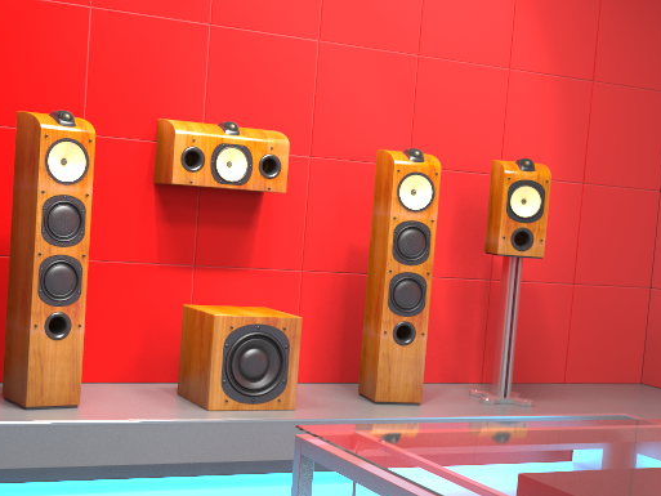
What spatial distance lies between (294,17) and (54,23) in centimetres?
103

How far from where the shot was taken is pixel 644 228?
19.3 feet

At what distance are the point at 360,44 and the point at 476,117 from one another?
2.25ft

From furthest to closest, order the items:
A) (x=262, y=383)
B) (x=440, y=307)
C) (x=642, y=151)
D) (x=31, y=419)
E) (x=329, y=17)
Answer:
(x=642, y=151) → (x=440, y=307) → (x=329, y=17) → (x=262, y=383) → (x=31, y=419)

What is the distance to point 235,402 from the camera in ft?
13.9

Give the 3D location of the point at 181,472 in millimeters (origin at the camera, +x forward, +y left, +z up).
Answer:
(4195, 555, -832)

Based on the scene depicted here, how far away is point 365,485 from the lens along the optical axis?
5.06 feet

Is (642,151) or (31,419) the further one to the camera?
(642,151)

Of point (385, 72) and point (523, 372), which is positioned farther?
point (523, 372)

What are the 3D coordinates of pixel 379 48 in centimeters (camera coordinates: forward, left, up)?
(513, -22, 88)

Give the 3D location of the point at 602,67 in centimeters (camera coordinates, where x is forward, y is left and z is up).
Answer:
(569, -133, 88)

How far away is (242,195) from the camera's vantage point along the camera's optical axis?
488cm

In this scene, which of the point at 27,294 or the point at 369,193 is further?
the point at 369,193

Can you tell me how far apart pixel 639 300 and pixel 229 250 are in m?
2.28

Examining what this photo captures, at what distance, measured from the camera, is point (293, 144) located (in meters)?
4.97

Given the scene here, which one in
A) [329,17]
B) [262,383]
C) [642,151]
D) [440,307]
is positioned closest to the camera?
[262,383]

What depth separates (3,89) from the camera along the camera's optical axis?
4405mm

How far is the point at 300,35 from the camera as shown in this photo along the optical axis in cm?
495

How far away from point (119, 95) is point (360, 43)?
3.68ft

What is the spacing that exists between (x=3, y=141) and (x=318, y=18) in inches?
57.4

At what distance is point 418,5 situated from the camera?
205 inches

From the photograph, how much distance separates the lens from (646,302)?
5918 mm

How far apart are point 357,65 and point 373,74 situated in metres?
0.09
